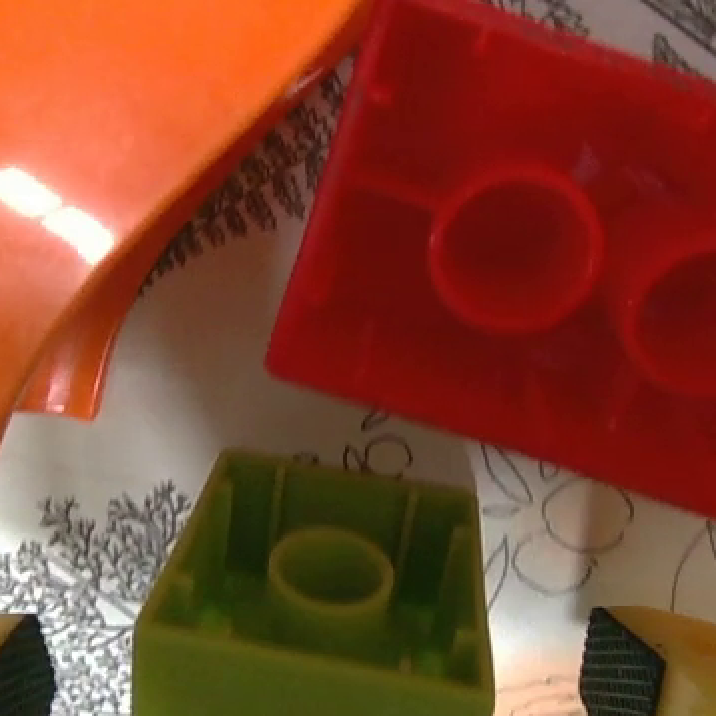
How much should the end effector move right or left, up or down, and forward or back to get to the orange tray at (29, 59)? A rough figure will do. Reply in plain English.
You'd move 1 in left, 3 in up and 1 in back.

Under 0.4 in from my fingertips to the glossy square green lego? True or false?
False

